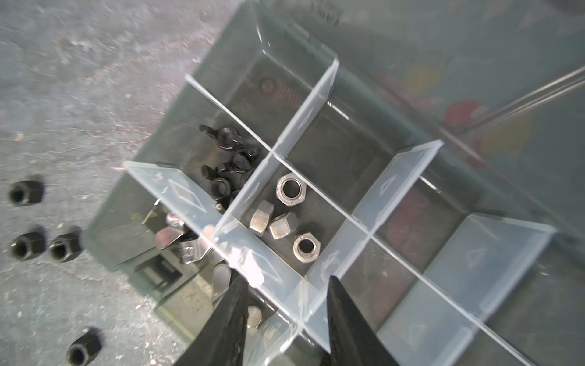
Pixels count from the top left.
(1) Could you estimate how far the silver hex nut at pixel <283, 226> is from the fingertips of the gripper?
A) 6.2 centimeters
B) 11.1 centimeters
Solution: A
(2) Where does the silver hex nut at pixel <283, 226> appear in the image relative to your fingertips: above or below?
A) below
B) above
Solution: B
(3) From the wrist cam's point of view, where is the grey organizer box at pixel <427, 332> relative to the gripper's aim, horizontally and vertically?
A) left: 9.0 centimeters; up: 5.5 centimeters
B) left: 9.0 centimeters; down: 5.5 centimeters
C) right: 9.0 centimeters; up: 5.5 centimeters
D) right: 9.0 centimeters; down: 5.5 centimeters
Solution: D
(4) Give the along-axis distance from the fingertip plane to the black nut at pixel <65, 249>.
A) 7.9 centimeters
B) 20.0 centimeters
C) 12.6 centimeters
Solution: A
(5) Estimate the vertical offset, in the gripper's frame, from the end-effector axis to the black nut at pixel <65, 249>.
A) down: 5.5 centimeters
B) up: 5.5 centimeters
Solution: A
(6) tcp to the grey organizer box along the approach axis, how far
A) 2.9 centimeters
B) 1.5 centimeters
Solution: B
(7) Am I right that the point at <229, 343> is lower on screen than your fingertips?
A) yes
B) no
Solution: A
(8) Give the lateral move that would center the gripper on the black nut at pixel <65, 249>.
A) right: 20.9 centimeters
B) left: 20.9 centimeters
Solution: B
